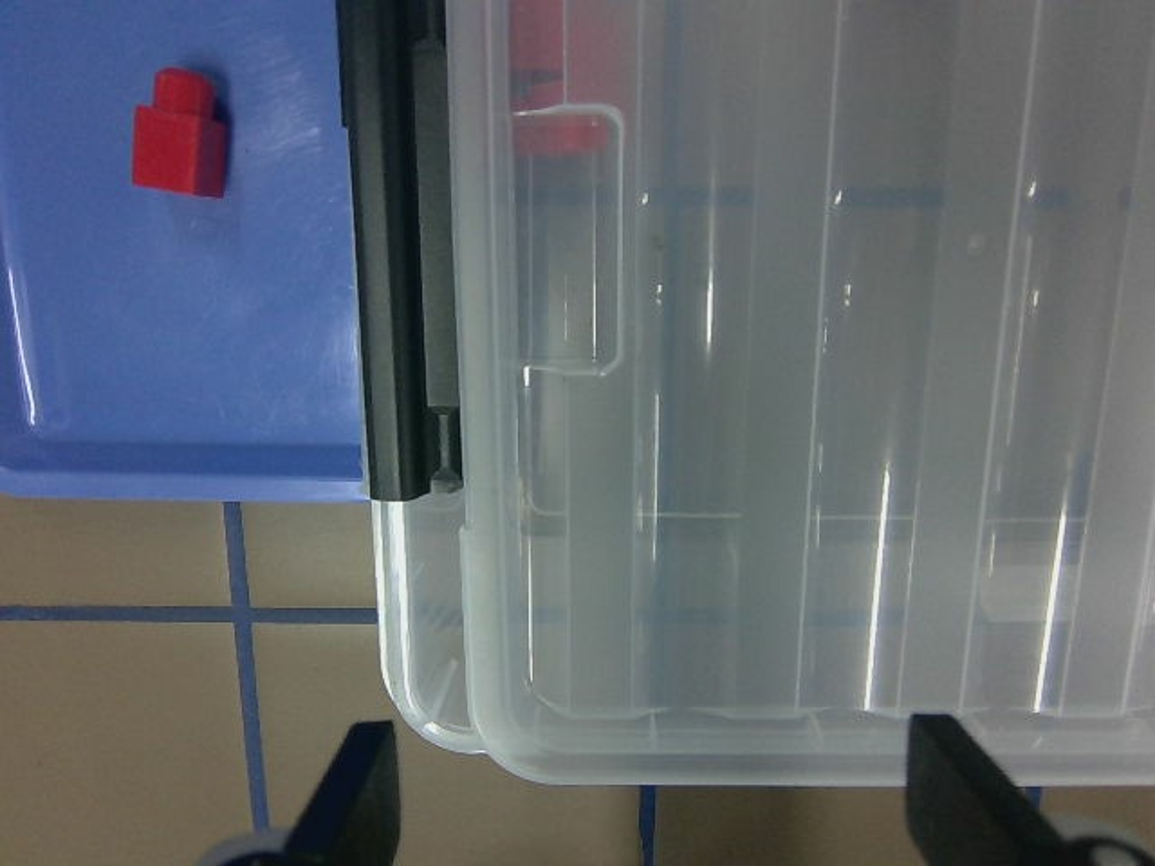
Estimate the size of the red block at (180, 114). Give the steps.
Actual span ≈ 6.0 cm
Edges: (177, 192), (183, 70)
Span in the image = sqrt((183 - 177)^2 + (192 - 70)^2) = 122 px
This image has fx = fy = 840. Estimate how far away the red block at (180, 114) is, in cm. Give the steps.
Depth = focal length * actual span / span in the image = 840 * 6.0 / 122 = 41.3 cm
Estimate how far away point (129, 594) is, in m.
0.500
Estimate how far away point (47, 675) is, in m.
0.512
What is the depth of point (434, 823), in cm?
54.0
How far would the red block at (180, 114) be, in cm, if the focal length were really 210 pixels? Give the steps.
Depth = focal length * actual span / span in the image = 210 * 6.0 / 122 = 10.3 cm
